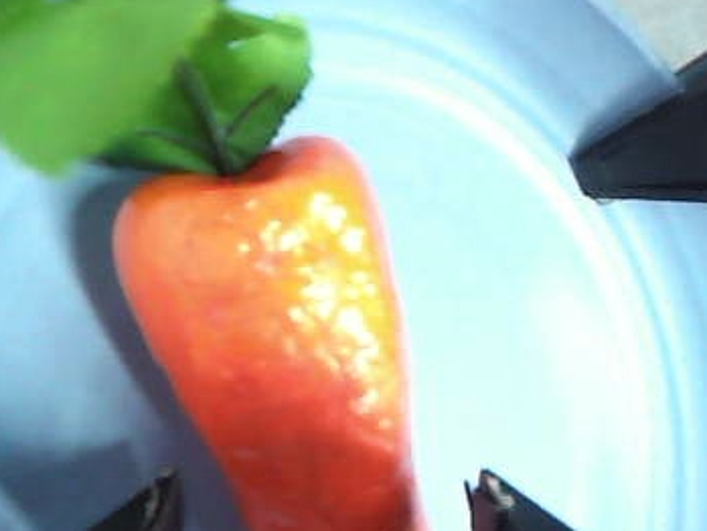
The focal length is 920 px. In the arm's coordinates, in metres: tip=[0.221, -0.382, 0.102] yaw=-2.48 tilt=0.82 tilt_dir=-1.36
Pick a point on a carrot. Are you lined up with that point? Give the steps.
Carrot: pixel (304, 420)
Spot straight below the gripper: (270, 524)
Offset right in the image ≈ 0.000 m
Offset up in the image ≈ 0.015 m
Image right, in the arm's axes = (cos(yaw), sin(yaw)) = (cos(-2.48), sin(-2.48)) = (-0.789, -0.614)
Image up, in the arm's axes = (-sin(yaw), cos(yaw)) = (0.614, -0.789)
Move = offset right * image right + offset up * image up = 0.000 * (-0.789, -0.614) + 0.015 * (0.614, -0.789) = (0.009, -0.012) m
Goal = tip + move = (0.221, -0.382) + (0.009, -0.012) = (0.230, -0.394) m
Length of the move = sqrt(0.009^2 + (-0.012)^2) = 0.015 m
Lined up (within 0.02 m)? 0.015 < 0.02, so yes
